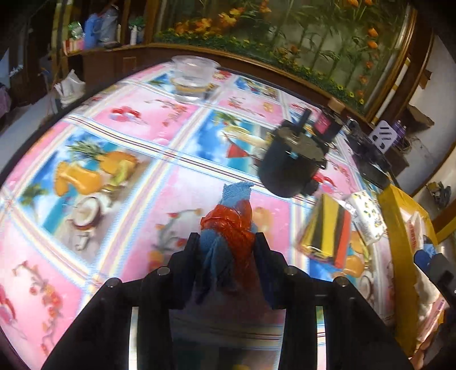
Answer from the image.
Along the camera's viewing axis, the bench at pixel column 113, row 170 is 14.9 centimetres out.
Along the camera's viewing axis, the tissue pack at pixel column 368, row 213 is 17.5 centimetres out.
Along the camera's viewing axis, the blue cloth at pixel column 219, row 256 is 10.0 centimetres out.
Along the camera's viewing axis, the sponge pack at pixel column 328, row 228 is 15.0 centimetres out.
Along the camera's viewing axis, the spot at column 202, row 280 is 9.7 centimetres out.
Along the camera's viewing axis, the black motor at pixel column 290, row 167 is 15.6 centimetres out.
